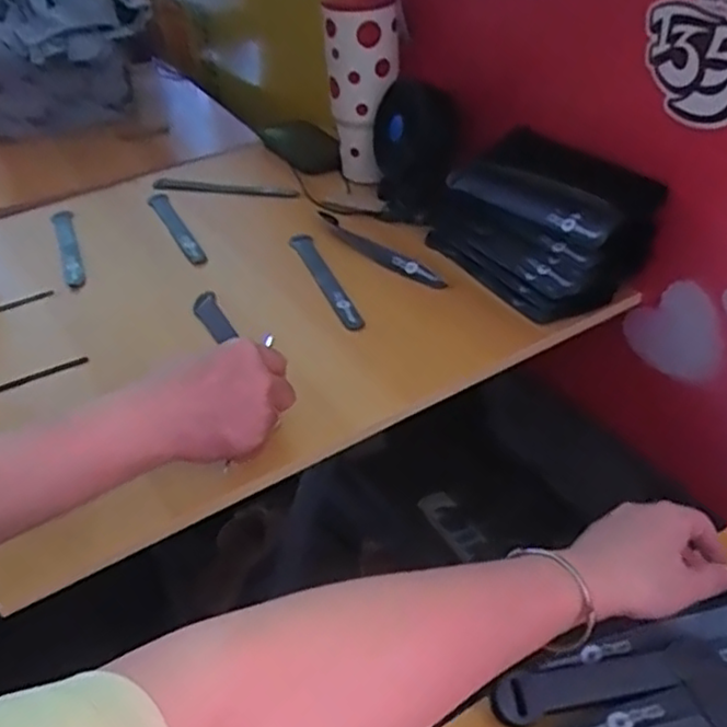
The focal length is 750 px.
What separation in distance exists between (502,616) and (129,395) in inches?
10.74

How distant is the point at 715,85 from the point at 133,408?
20.92 inches

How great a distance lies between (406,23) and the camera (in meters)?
1.003

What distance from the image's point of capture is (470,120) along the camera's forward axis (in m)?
0.900

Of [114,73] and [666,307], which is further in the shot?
[114,73]

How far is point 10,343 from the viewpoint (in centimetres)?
76.9

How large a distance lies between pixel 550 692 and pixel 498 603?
0.102 metres

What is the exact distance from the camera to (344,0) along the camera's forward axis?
1053 millimetres

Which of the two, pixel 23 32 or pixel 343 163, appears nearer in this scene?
pixel 343 163

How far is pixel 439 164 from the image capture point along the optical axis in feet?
2.907

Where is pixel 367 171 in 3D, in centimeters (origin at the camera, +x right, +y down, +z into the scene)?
(0.5, -25.9, 100.4)

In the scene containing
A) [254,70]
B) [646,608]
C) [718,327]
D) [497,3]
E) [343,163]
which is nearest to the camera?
[646,608]

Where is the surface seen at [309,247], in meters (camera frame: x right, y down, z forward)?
(-0.062, -0.132, 0.851)

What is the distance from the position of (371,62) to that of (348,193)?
167 mm

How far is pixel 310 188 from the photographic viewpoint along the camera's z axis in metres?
1.028

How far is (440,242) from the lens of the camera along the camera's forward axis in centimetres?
84.3

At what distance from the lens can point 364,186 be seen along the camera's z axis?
3.301ft

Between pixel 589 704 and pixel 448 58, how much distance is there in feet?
2.574

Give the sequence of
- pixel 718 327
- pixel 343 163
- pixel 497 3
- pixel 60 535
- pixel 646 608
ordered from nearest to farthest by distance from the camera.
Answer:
pixel 646 608
pixel 60 535
pixel 718 327
pixel 497 3
pixel 343 163

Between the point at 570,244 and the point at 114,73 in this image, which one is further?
the point at 114,73

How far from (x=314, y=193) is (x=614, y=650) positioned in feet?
2.396

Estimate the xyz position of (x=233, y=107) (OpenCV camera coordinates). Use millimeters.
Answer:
(-349, -688, 2008)

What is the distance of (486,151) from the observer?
85.5cm
